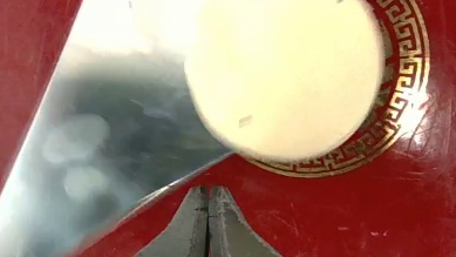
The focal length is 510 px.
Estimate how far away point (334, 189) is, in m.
0.16
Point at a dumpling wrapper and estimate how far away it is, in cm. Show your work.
Location: (286, 59)
Edges: (195, 32), (378, 93)
Size in pixels = sqrt((378 - 195)^2 + (93 - 32)^2) = 193 px
Physical size ≈ 5.4 cm
Depth = focal length * physical size / size in pixels = 510 * 5.4 / 193 = 14.3 cm
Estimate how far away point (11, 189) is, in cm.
18.7
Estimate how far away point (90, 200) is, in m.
0.18
